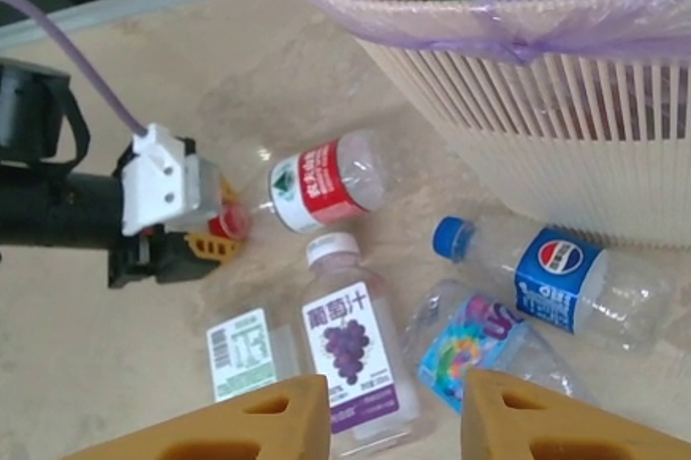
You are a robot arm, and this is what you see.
### Up or down: where is the label in the image relative to the blue cap at (450, 241)?
down

### Should the gripper move right or left so that it ends up farther from the label?
right

### Can you tell me whether moving the gripper 0.4 meters forward would bring its fingertips beyond the label?
Yep

### I'm trying to figure out the layout here. Is the blue-printed bottle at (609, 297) on the left or the right of the label in the photo?
right

### Relative to the label, tell me if the blue cap at (450, 241) is right or left in the image.
right

